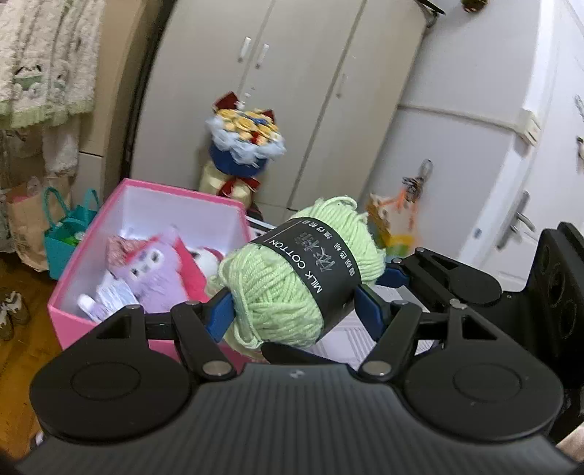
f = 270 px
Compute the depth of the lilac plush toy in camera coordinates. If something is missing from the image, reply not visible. I'd say 273 millimetres.
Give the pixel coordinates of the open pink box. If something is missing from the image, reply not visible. (91, 285)
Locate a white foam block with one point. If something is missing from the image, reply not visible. not visible
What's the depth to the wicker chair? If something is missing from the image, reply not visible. not visible
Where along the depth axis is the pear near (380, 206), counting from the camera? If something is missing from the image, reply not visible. not visible
